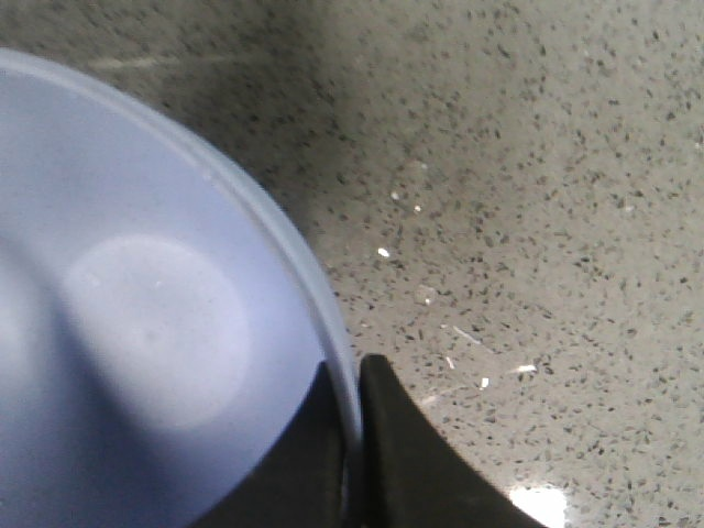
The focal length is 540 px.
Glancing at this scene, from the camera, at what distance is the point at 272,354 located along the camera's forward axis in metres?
0.14

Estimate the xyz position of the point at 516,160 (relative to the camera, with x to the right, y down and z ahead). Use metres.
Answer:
(0.057, -0.033, 0.191)

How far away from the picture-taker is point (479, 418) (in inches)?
7.55

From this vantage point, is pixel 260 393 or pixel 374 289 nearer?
pixel 260 393

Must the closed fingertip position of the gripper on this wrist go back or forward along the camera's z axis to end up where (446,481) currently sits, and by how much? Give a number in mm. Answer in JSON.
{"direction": "back", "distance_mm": 47}

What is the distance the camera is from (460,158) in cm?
19.3

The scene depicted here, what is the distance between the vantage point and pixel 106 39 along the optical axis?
20.1 cm

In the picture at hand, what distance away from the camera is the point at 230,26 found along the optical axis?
19.8cm

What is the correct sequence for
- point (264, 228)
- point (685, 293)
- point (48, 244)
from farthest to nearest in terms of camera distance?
1. point (685, 293)
2. point (48, 244)
3. point (264, 228)

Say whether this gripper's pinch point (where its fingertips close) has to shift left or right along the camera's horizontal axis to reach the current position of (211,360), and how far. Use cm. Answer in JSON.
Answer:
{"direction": "left", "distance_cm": 4.0}

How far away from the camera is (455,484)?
6.9cm

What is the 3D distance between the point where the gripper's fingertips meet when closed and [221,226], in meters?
0.05

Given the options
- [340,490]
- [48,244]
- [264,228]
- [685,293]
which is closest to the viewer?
[340,490]

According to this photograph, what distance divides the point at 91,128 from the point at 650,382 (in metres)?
0.19

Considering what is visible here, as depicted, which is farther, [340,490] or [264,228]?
[264,228]

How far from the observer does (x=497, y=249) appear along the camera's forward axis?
0.19 meters

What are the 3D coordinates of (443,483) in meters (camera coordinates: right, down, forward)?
(0.011, 0.030, 0.069)

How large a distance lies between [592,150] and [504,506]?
156mm

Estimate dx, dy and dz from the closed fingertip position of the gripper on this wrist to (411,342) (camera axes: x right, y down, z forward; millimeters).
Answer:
(19, 1, 76)

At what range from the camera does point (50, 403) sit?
0.487 feet

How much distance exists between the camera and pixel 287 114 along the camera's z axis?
0.20 meters

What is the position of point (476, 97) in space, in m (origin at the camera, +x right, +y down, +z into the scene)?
(0.043, -0.055, 0.193)

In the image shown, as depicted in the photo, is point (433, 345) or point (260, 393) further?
point (433, 345)

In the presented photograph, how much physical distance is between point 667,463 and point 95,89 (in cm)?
20.6

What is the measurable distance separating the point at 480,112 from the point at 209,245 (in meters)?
0.11
